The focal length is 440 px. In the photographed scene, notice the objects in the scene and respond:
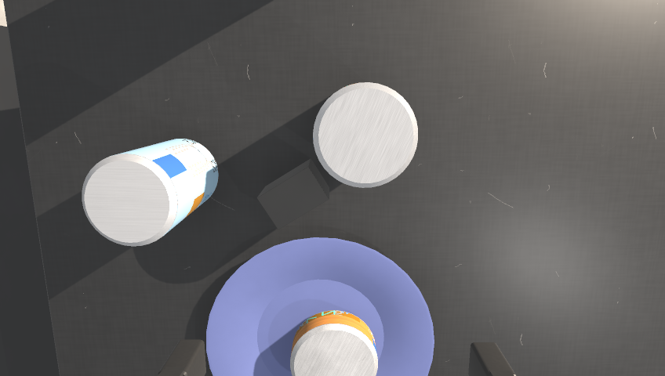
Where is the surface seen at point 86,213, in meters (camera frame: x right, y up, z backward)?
(-0.170, -0.018, -0.303)

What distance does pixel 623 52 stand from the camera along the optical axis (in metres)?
0.40

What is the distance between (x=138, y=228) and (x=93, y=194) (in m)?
0.04

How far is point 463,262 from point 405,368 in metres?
0.12

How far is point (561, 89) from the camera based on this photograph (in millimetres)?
405

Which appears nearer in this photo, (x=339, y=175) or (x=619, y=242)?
(x=339, y=175)

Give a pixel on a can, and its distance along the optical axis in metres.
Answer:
[365, 135], 0.303 metres

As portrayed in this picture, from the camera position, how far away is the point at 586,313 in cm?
45.1

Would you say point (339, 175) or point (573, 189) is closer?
point (339, 175)

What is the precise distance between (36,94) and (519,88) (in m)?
0.45

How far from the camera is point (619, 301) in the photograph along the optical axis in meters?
0.45

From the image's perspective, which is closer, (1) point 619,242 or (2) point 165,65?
(2) point 165,65

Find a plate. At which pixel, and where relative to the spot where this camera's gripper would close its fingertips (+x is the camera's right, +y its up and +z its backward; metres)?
[310,288], offset (-0.024, -0.053, -0.316)

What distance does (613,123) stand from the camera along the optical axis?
0.41 m

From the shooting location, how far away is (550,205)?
428 millimetres

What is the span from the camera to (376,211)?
428 millimetres

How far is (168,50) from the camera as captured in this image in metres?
0.40

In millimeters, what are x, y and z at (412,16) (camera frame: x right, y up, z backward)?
(72, 154, -391)

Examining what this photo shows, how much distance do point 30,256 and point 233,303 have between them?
57.2 centimetres
